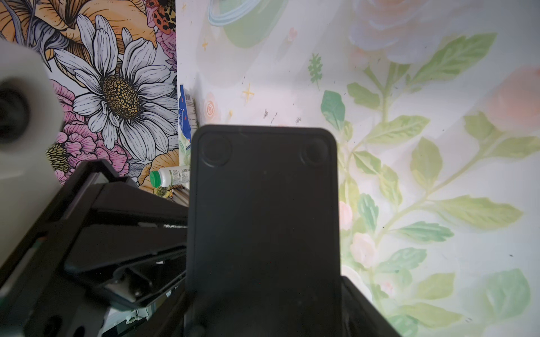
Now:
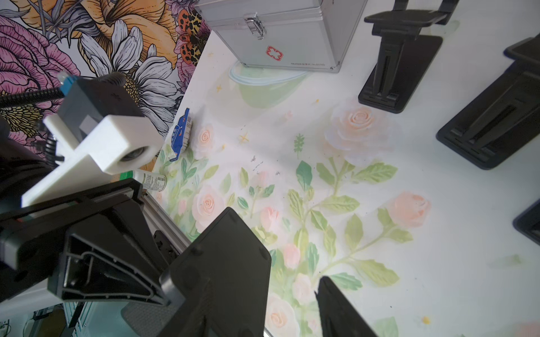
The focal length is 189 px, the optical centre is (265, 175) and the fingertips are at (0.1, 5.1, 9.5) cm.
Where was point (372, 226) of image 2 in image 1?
[457, 147]
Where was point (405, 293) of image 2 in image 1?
[536, 232]
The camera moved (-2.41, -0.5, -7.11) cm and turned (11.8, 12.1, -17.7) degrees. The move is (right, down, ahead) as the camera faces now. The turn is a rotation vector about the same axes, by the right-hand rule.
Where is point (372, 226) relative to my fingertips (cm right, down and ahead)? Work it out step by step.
Match in image 1: (457, 147)
Lens distortion: small
Without the rotation = (457, 147) rotated by (-11.8, -12.1, 17.7) degrees = (387, 233)
Shift in x = 387 - 372 = 15 px
Pixels from centre = 387 - 265 = 122 px
Depth = (focal length · move right - pixels from centre · move ahead) / shift = (189 · (-2.41) - 122 · (-7.11)) / 15 = (-455.49 - (-867.42)) / 15 = 411.93 / 15 = 27.5 cm
Right of the camera ≈ 15.6 cm
Down from the camera ≈ 6.9 cm
From the fingertips = (right, down, depth) - fingertips = (15.6, 6.9, 27.5) - (0.1, 5.1, 9.5) = (15.5, 1.8, 18.0) cm
Between the fingers? no
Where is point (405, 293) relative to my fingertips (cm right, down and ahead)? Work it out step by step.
Match in image 1: (536, 232)
Lens distortion: small, but non-square pixels can throw off triangulation
Depth ≈ 25.0 cm
Right of the camera ≈ 18.7 cm
Down from the camera ≈ 14.5 cm
From the fingertips = (right, down, depth) - fingertips = (18.7, 14.5, 25.0) - (0.1, 5.1, 9.5) = (18.6, 9.4, 15.5) cm
Between the fingers? no
